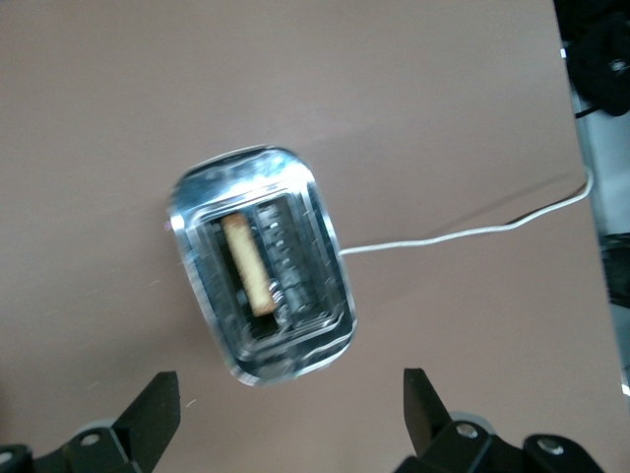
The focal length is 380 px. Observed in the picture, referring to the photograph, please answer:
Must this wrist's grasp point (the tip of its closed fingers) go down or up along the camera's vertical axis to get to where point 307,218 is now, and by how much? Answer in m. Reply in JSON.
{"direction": "up", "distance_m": 0.080}

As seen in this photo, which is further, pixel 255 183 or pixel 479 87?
pixel 479 87

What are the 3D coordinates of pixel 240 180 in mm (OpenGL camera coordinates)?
(-76, 57, -379)

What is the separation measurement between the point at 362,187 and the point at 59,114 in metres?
0.43

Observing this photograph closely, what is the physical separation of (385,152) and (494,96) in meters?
0.20

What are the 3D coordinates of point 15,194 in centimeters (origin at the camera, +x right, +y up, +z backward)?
(-40.2, 5.8, -50.2)

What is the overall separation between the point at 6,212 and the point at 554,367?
91.1 cm

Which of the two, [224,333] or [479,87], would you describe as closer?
[224,333]

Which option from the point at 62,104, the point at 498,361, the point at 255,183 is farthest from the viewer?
the point at 498,361

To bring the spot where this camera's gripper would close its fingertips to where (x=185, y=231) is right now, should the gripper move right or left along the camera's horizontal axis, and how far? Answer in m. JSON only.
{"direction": "left", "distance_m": 0.120}

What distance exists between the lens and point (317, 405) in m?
0.62

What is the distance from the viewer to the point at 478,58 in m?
0.59

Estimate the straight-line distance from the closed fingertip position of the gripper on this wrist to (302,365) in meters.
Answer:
0.27

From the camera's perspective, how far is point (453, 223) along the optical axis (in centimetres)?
62.1

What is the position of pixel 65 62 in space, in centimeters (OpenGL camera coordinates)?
(-33.1, 23.1, -49.6)

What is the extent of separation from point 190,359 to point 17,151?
36.8cm

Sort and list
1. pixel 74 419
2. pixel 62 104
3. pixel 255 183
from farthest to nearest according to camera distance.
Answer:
pixel 74 419 → pixel 62 104 → pixel 255 183

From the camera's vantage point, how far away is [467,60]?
59.2 centimetres

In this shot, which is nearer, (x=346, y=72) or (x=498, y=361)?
(x=346, y=72)

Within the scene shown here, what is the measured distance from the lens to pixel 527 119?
62.2 cm

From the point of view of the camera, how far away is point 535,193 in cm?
64.1

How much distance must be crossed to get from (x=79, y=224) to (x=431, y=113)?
0.54 meters

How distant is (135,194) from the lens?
1.734 feet

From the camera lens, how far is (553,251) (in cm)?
66.1

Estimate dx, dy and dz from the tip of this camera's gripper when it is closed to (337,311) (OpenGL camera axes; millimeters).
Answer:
(32, -21, -256)

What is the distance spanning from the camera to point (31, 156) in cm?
50.1

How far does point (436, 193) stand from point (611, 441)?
61.4 centimetres
